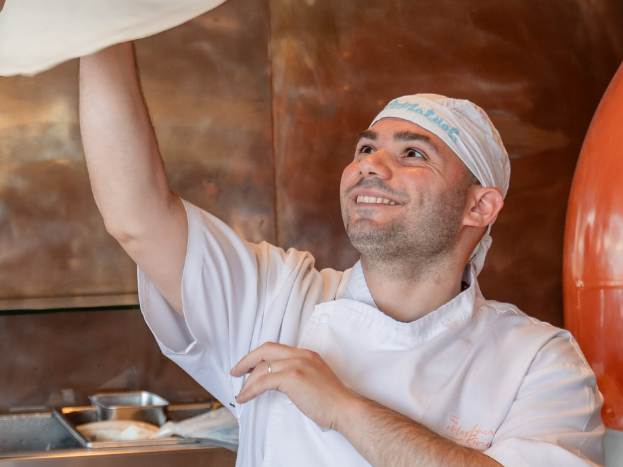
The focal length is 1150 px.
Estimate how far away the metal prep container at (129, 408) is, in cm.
274.6
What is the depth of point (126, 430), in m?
2.641
